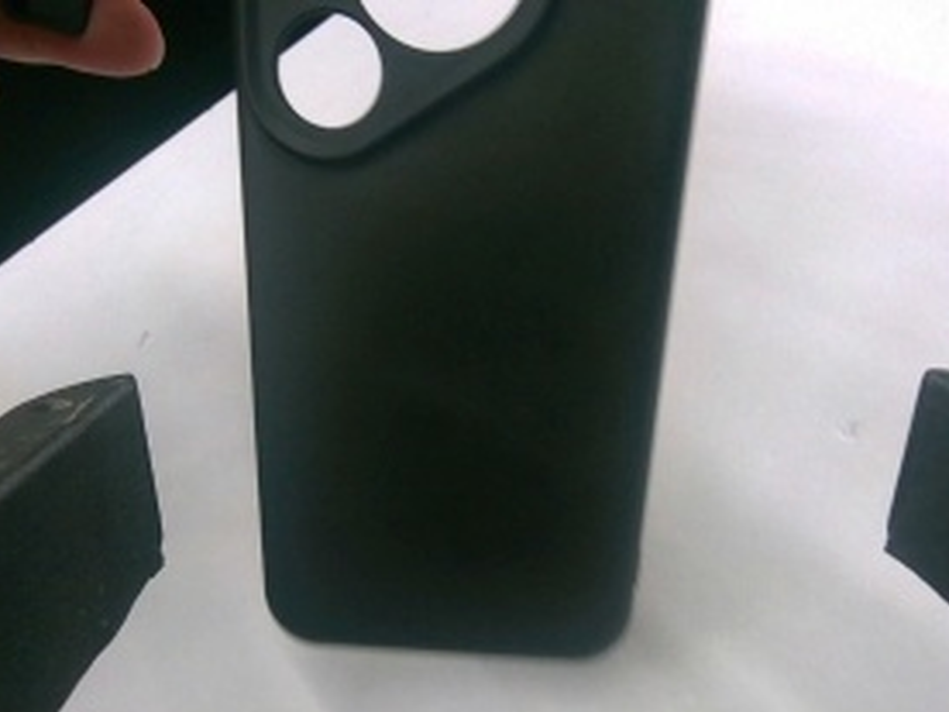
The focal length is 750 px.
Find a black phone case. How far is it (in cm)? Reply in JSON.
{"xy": [462, 221], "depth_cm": 13.5}
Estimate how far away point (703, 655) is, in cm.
17.2
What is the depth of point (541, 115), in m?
0.13
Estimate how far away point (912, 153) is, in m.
0.24
